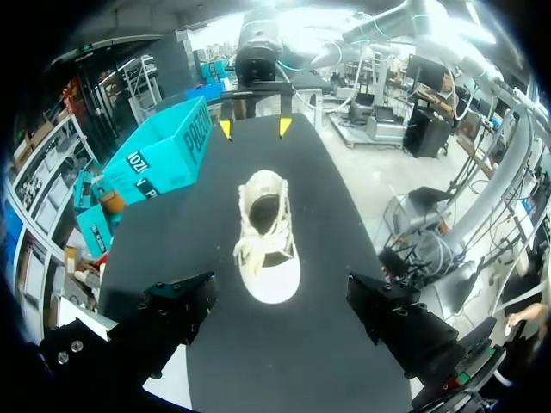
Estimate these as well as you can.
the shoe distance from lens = 10 in
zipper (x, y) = not in this picture
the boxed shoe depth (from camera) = not in the image
